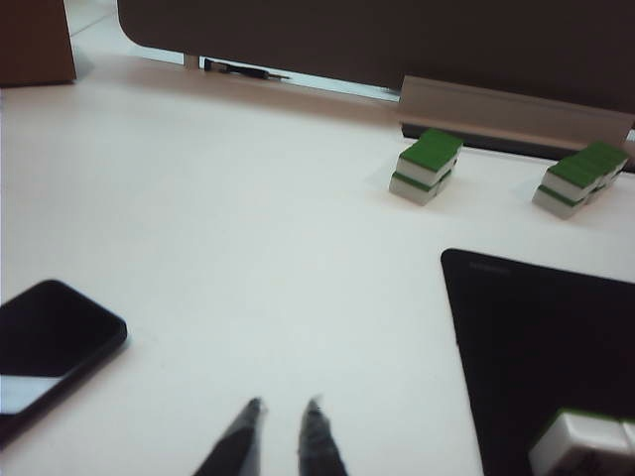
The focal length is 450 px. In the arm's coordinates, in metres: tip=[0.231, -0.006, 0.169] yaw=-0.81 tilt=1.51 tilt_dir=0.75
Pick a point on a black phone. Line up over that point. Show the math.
Black phone: at (50, 347)
Spot straight below the gripper: below the image
Gap right in the image ≈ -0.135 m
Gap up in the image ≈ 0.125 m
Image right, in the arm's axes = (cos(yaw), sin(yaw)) = (cos(-0.81), sin(-0.81)) = (0.689, -0.724)
Image up, in the arm's axes = (-sin(yaw), cos(yaw)) = (0.724, 0.689)
Move = gap right · image right + gap up · image up = -0.135 · (0.689, -0.724) + 0.125 · (0.724, 0.689) = (-0.003, 0.184) m
New position = tip + move = (0.231, -0.006) + (-0.003, 0.184) = (0.228, 0.178) m
Distance to move = √((-0.003)² + 0.184²) = 0.184 m
Lined up to begin with (within 0.02 m)? 0.184 ≥ 0.02, so no
